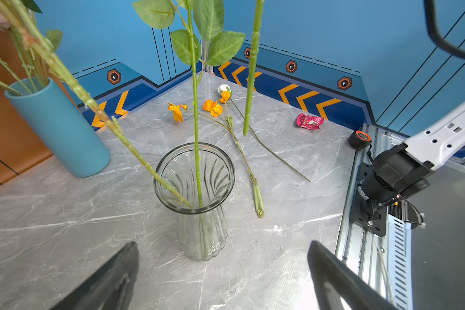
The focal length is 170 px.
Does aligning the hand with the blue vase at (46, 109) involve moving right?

no

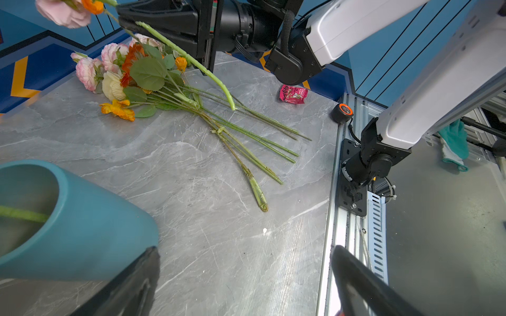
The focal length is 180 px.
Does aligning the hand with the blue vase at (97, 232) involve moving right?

no

